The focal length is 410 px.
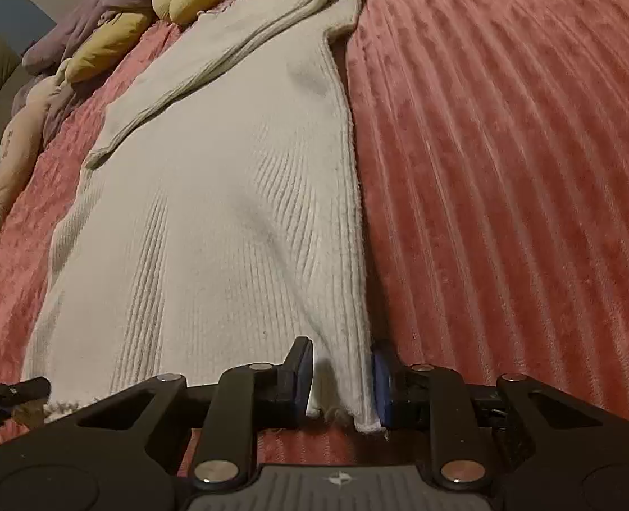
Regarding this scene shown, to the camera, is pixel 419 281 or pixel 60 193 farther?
pixel 60 193

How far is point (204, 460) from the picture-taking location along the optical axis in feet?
0.20

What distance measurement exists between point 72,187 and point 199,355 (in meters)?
0.53

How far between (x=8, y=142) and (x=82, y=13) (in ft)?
1.62

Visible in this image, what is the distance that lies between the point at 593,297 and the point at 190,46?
1.782ft

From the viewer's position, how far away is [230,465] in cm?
5.9

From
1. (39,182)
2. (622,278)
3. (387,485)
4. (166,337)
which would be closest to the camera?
(387,485)

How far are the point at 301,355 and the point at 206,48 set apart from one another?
1.481 ft

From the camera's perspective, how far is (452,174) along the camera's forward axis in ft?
0.54

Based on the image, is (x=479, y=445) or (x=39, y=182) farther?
(x=39, y=182)

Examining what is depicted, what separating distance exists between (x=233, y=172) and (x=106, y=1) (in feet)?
3.35

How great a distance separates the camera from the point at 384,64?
0.22 meters

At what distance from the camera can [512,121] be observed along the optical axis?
0.518 feet

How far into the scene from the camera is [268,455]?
6.33 inches

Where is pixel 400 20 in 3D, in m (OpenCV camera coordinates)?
(0.053, -0.150, 0.233)

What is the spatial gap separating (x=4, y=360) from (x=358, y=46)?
0.58 metres

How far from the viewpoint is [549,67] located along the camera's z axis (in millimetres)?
155

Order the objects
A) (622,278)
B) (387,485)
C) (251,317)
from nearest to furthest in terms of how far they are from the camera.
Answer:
(387,485), (622,278), (251,317)

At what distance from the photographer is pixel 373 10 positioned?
0.866ft

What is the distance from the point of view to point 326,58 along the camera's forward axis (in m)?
0.23

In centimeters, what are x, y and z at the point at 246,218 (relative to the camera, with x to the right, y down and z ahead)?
(-3.7, -2.0, 22.4)

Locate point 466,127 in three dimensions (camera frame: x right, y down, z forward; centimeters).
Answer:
(6.6, -5.6, 17.0)

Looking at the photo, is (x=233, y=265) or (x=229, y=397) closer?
(x=229, y=397)
